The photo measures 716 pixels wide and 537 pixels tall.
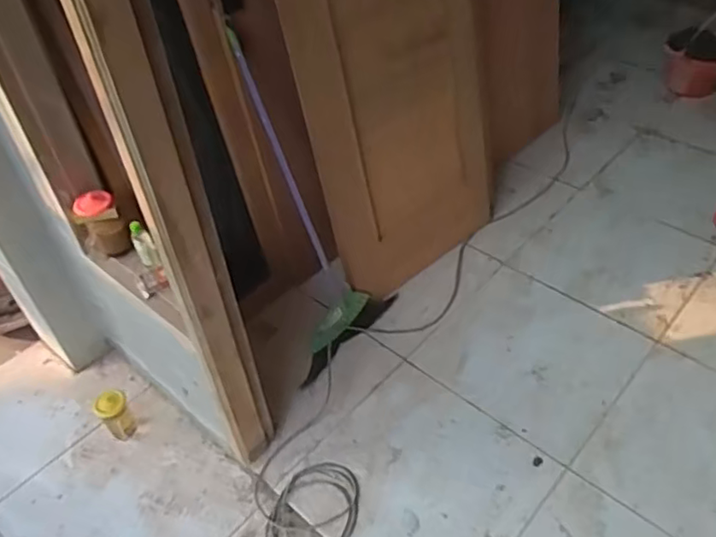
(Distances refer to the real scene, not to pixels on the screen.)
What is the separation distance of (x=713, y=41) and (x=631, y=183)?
2.629 feet

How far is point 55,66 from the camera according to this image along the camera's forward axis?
1185mm

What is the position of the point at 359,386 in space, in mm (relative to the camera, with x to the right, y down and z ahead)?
(3, 313, 1644)

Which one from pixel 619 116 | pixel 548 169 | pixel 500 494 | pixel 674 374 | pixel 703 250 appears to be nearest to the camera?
pixel 500 494

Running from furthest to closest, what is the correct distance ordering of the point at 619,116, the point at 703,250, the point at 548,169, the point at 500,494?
the point at 619,116, the point at 548,169, the point at 703,250, the point at 500,494

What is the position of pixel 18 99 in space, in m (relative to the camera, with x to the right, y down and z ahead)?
(-0.626, -0.311, 1.147)

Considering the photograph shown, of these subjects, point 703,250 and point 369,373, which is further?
point 703,250

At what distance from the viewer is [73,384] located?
5.672 ft

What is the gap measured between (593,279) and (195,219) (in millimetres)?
1293

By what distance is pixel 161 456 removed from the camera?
155.5 centimetres

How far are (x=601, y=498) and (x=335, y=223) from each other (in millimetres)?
962

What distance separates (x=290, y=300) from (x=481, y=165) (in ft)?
2.42

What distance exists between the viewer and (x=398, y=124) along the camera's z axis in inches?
66.65

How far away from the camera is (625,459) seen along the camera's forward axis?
1.46m

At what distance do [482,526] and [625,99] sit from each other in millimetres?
1890

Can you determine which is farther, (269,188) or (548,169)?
(548,169)

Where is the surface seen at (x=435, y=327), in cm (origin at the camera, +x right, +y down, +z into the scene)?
(22.3, 16.9, 179.8)

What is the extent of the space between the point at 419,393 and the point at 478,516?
344 mm

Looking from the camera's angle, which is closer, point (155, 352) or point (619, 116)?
point (155, 352)

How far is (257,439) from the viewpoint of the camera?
4.837 ft

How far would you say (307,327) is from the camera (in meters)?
1.81

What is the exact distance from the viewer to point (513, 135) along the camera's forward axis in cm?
218.6

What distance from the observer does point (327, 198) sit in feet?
5.67
